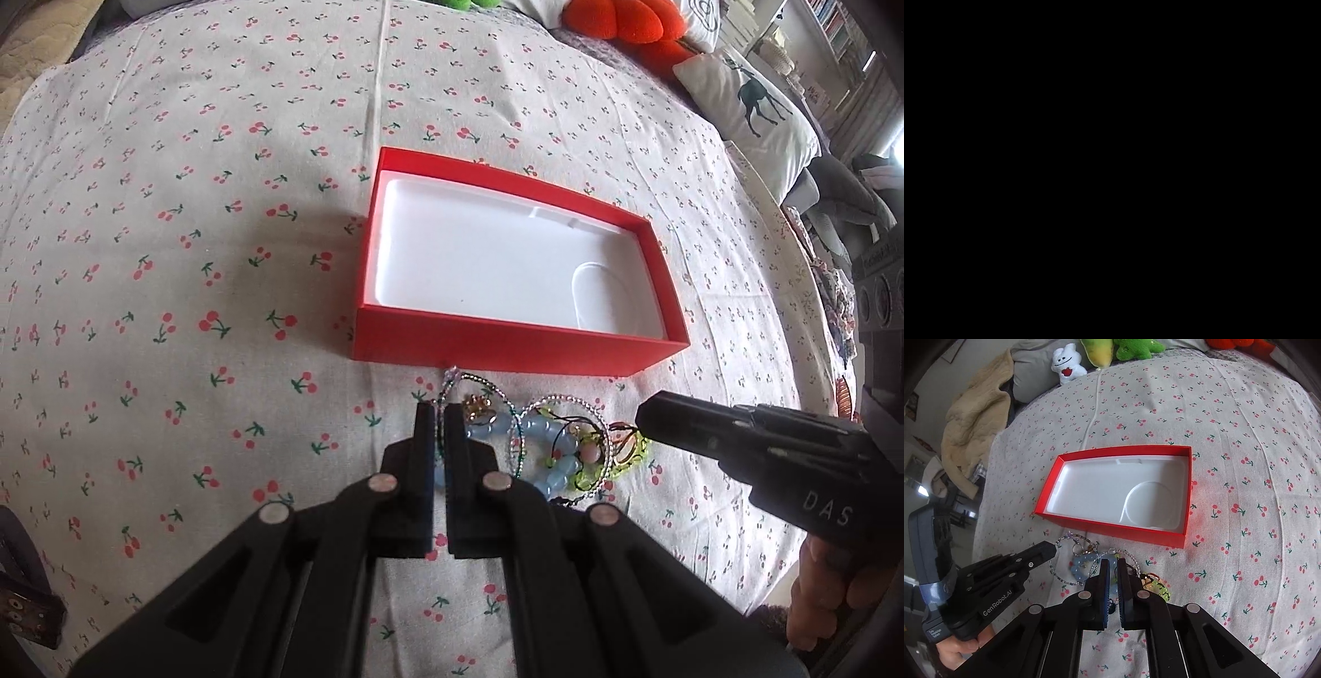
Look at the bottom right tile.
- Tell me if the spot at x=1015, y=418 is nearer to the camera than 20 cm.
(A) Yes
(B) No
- B
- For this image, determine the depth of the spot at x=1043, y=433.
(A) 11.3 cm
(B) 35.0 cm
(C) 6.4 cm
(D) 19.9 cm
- B
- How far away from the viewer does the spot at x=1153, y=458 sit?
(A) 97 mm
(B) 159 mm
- B
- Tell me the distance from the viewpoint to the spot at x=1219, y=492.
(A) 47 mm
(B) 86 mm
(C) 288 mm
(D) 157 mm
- D
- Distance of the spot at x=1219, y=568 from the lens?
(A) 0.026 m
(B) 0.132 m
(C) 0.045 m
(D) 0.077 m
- B
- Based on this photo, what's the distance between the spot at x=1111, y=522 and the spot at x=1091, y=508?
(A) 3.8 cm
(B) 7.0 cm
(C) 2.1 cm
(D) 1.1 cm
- A
